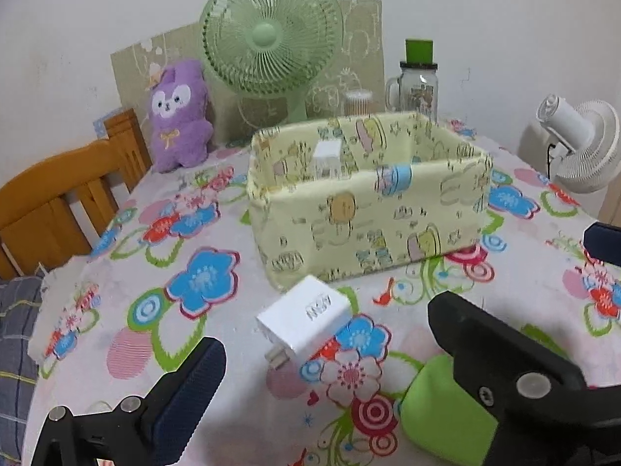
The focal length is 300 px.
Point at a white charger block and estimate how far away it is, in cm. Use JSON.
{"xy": [307, 320], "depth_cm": 20.3}
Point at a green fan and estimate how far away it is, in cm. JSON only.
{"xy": [271, 43], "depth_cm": 33.2}
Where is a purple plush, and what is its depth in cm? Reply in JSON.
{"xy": [180, 117], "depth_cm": 46.2}
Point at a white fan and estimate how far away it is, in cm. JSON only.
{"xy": [582, 146], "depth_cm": 58.4}
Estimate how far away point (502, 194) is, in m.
0.36
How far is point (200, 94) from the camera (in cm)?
47.2
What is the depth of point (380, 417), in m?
0.17
